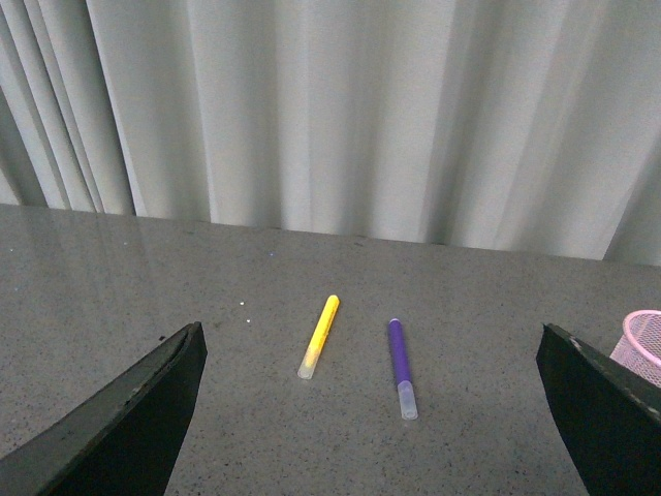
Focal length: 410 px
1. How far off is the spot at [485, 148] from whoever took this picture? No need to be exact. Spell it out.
sixty centimetres
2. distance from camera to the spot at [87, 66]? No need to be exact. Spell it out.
fifty-nine centimetres
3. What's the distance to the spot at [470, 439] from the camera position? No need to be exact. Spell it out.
thirty-eight centimetres
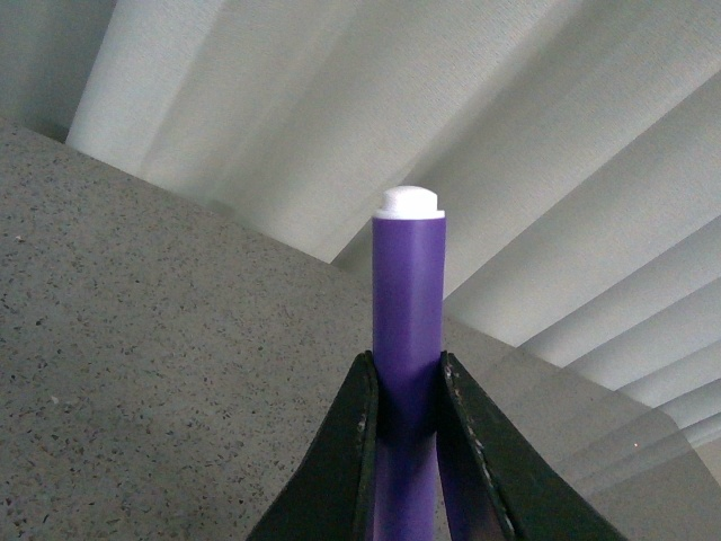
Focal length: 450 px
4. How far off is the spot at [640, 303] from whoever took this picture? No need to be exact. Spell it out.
fifty-eight centimetres
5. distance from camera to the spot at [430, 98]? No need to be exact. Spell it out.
thirty-two centimetres
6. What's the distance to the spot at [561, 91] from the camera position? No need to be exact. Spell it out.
thirty-seven centimetres
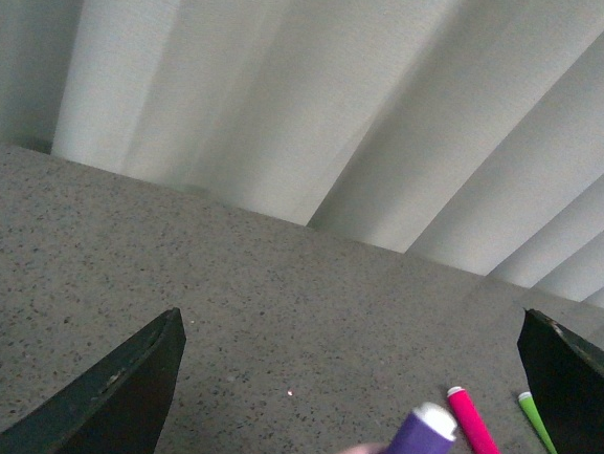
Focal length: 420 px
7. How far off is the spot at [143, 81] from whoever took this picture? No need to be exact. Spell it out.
twenty-nine centimetres
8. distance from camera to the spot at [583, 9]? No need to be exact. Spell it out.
thirty-four centimetres
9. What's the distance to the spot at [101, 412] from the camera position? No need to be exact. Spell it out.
seven centimetres
